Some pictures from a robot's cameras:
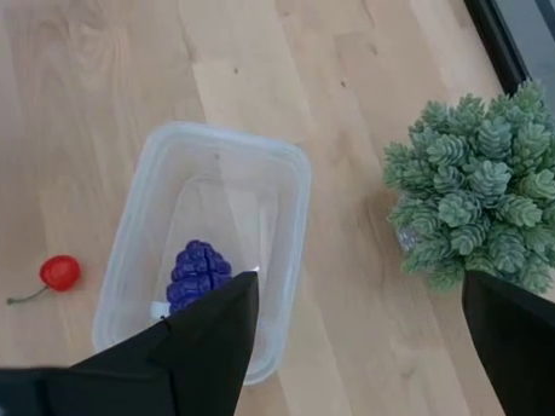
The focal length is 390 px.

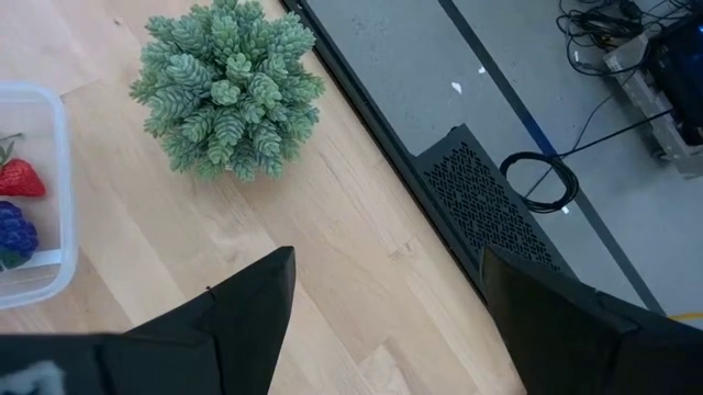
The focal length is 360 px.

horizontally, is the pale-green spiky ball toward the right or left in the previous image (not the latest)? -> right
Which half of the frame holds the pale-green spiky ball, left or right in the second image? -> left
